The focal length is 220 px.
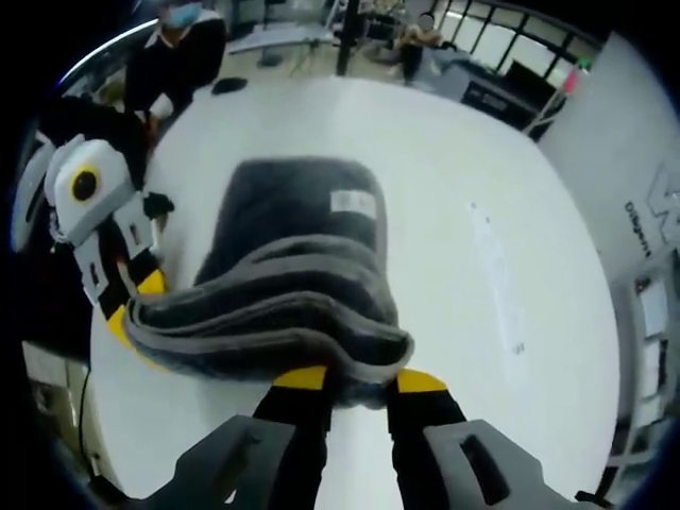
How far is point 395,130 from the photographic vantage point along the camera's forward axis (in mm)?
365

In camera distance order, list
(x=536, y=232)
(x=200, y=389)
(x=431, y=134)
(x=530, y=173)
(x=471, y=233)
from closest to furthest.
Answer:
(x=200, y=389), (x=471, y=233), (x=536, y=232), (x=431, y=134), (x=530, y=173)

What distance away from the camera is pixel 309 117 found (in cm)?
34.2

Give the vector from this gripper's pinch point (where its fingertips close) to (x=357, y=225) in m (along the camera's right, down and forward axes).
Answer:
(-0.008, -0.098, 0.120)

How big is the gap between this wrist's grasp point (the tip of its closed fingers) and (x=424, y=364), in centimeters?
10.6

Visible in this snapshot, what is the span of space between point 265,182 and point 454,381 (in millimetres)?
323

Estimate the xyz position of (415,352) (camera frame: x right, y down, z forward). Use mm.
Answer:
(61, 88, 207)

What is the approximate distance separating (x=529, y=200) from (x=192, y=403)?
0.656 metres

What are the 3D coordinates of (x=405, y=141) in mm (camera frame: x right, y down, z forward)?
(90, -218, 352)

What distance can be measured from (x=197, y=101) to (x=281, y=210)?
48.2 cm

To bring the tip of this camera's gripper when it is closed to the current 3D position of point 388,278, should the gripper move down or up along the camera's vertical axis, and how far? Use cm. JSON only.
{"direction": "up", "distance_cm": 4.0}

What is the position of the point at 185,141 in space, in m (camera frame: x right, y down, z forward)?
(-0.310, -0.224, 0.278)

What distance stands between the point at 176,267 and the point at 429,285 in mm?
288

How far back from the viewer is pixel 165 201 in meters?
0.145

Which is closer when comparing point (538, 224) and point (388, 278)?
point (388, 278)

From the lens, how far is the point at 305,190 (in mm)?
255

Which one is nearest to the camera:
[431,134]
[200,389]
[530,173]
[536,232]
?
[200,389]

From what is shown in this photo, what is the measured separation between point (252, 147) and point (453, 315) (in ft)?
1.189

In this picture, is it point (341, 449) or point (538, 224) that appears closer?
point (341, 449)

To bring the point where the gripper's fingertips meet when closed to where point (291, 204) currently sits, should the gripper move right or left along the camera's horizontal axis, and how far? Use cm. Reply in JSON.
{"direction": "left", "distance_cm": 8.3}

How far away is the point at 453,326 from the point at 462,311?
23 millimetres

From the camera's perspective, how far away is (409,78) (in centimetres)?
187.3

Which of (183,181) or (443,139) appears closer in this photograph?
(183,181)

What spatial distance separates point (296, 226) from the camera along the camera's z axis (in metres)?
0.231

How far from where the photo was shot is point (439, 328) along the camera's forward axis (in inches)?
8.72

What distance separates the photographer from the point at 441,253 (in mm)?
262

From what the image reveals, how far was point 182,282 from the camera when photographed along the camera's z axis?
0.191 meters
